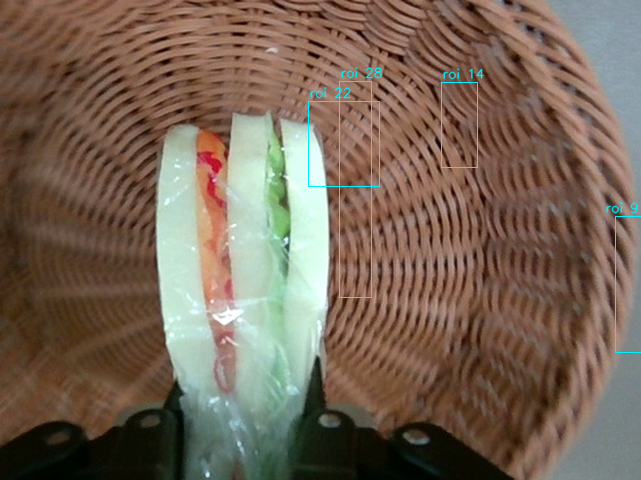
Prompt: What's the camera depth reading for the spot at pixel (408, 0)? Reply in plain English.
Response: Close to 16.8cm.

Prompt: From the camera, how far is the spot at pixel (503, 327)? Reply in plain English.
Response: Maybe 22.2cm.

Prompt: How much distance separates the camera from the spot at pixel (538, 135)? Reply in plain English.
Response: 17.7cm or so.

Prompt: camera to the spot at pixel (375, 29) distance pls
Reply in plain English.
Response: 18.6cm or so.

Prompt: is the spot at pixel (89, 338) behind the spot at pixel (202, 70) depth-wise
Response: yes

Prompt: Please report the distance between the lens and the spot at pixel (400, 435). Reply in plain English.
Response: Its depth is about 11.3cm.

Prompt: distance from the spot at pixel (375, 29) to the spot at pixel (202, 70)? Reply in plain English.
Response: 7.2cm

